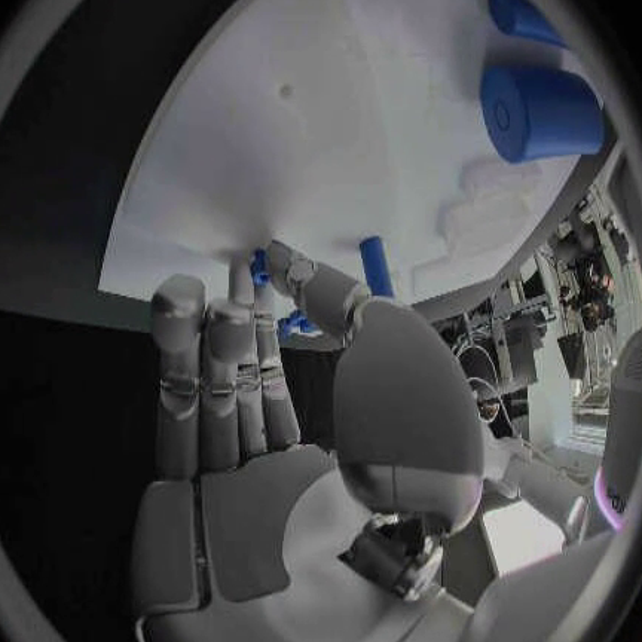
Identify whichever of the surface at (387, 287) and the surface at (275, 165) lies farther from the camera.
A. the surface at (387, 287) B. the surface at (275, 165)
A
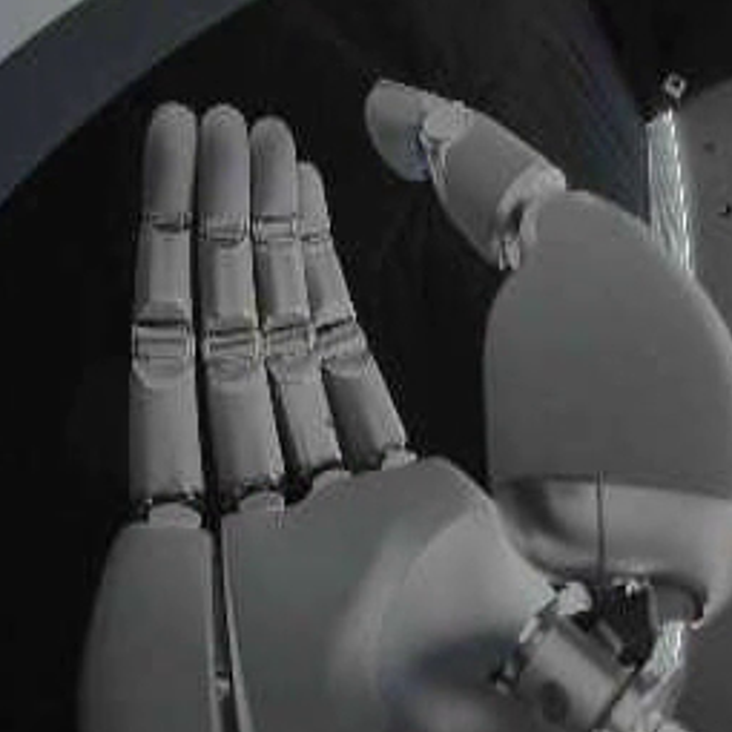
Identify whichever of the surface at (113, 55) and the surface at (153, 47) lies farther from the camera.
A. the surface at (153, 47) B. the surface at (113, 55)
A
